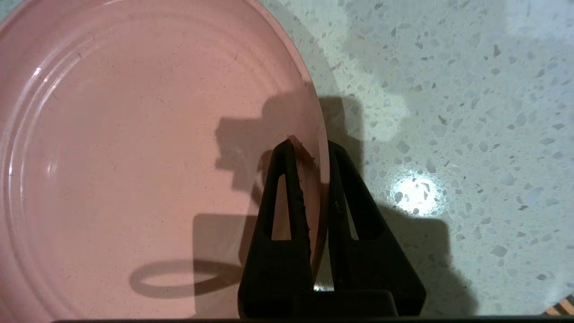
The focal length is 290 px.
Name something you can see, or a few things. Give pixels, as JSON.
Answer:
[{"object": "pink plate", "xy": [134, 157]}]

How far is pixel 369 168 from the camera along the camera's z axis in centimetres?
13.1

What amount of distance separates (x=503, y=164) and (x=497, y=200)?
0.049 feet

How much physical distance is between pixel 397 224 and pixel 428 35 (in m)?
0.083

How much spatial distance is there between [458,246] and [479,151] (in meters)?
0.040

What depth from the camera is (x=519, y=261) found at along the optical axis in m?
0.115

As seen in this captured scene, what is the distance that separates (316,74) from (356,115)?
27 millimetres

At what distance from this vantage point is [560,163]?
11.2 cm

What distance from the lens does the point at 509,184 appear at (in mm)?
116

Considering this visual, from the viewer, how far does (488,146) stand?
11.9 centimetres

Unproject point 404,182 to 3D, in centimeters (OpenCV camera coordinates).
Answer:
(5.1, 0.8, 12.7)

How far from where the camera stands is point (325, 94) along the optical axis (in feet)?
0.448

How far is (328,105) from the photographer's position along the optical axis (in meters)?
0.136

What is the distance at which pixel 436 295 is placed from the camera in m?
0.122

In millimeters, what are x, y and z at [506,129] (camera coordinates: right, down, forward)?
(89, -14, 117)
